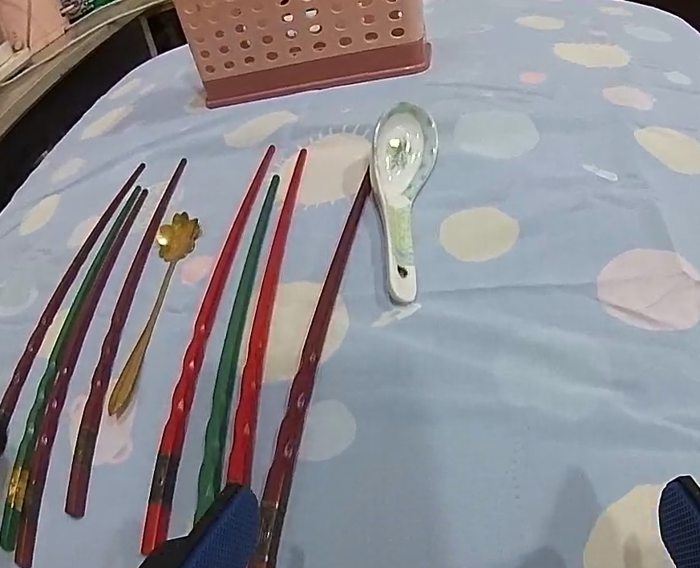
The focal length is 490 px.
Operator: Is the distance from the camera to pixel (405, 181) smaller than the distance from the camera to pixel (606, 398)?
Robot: no
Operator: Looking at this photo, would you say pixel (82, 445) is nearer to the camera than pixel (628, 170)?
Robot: yes
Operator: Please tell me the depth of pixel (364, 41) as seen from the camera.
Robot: Roughly 33.6 centimeters.
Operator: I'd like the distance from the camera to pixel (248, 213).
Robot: Approximately 26.7 centimeters.
